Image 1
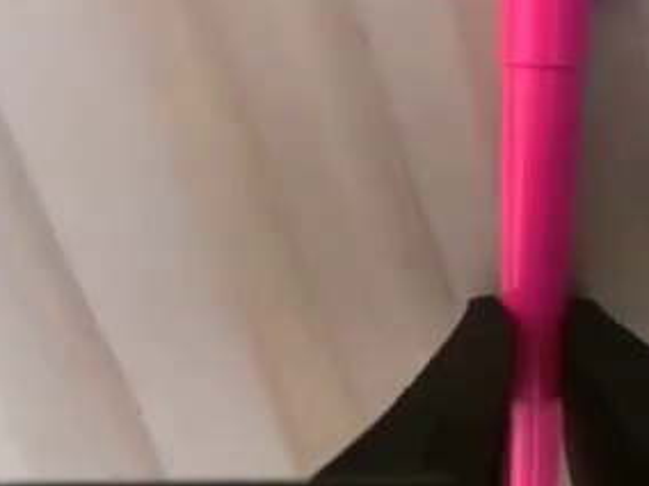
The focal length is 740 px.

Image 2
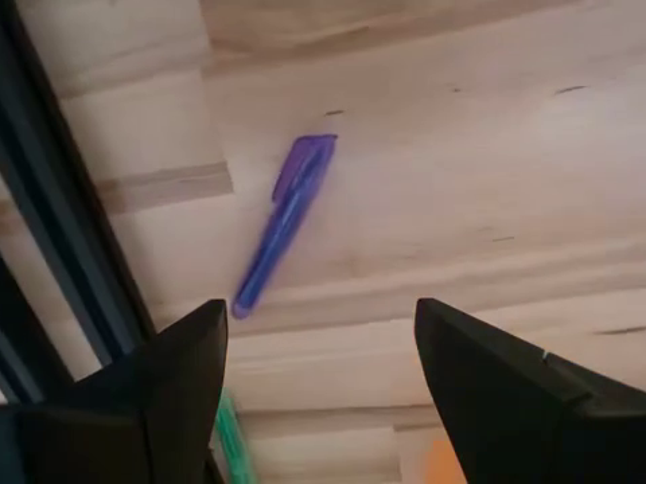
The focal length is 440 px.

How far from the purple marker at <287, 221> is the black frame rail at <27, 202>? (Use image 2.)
The purple marker at <287, 221> lies at a distance from the black frame rail at <27, 202> of about 0.094 m.
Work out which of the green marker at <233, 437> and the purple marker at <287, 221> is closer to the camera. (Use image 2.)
Between the green marker at <233, 437> and the purple marker at <287, 221>, the one closer to the camera is the purple marker.
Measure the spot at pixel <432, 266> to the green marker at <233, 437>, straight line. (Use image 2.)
The 3D distance between the spot at pixel <432, 266> and the green marker at <233, 437> comes to 0.132 m.
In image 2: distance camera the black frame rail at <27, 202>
From where the picture was taken, the black frame rail at <27, 202> is about 0.146 m away.
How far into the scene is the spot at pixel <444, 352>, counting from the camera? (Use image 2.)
The range from the camera to the spot at pixel <444, 352> is 0.093 m.
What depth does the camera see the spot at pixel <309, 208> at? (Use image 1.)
The camera is separated from the spot at pixel <309, 208> by 0.110 m.
